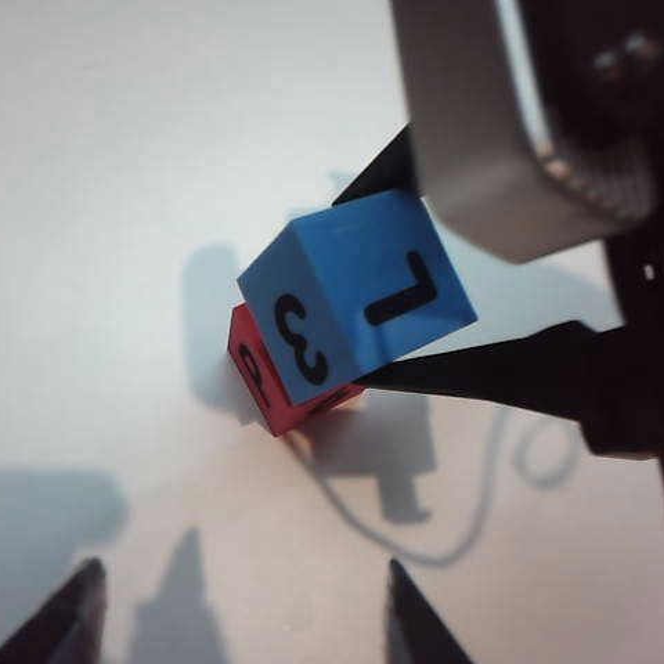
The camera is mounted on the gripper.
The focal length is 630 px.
1. Is the perpendicular distance from the blue block at (356, 284) to the gripper's pointing axis greater than 1cm?
Yes.
2. Given that the red block at (248, 352) won't move, must the blue block at (356, 284) go left or right to reach it?
Left.
